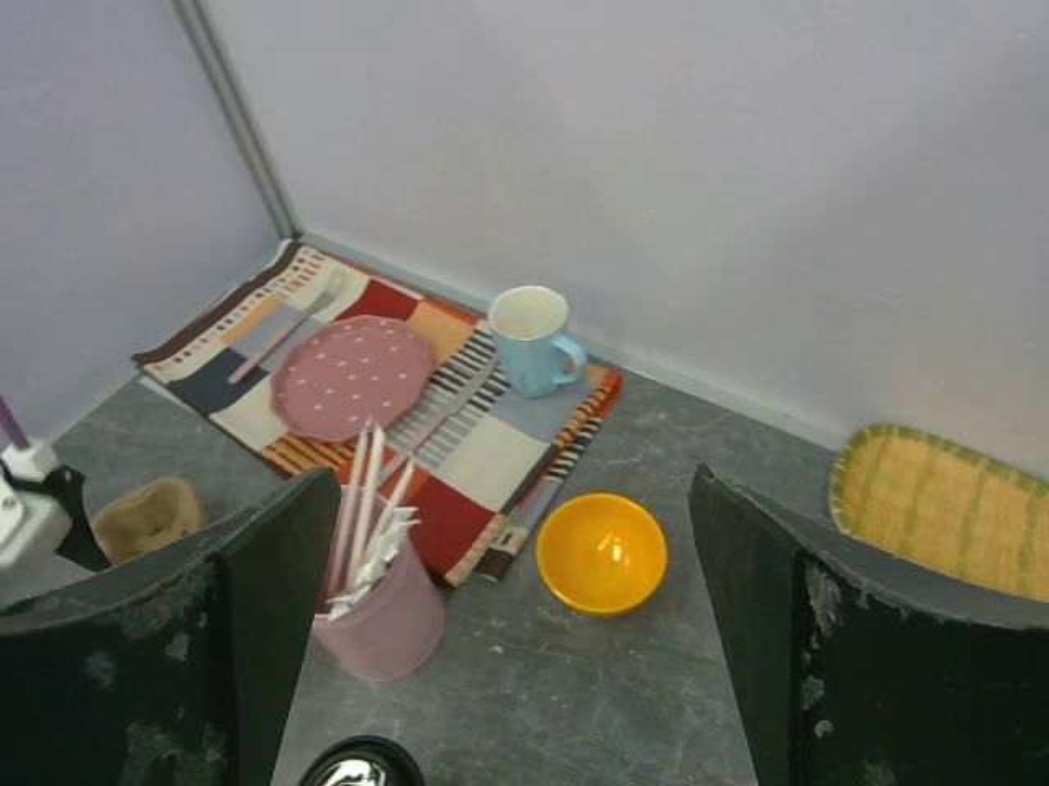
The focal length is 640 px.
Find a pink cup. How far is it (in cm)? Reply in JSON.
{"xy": [390, 631], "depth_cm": 49.6}
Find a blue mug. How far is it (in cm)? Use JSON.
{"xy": [526, 315], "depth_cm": 69.5}
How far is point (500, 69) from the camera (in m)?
0.62
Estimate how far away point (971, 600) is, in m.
0.07
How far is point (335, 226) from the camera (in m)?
0.97
